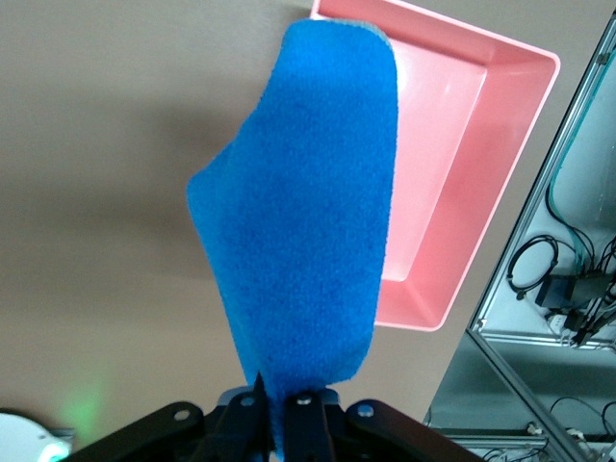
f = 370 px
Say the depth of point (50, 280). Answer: The camera sees point (50, 280) at a depth of 462 mm.
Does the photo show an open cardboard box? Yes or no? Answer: no
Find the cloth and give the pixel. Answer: (308, 202)
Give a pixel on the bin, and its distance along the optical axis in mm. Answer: (462, 183), 463 mm
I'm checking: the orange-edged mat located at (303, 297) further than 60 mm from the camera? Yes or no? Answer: This photo doesn't show any orange-edged mat.
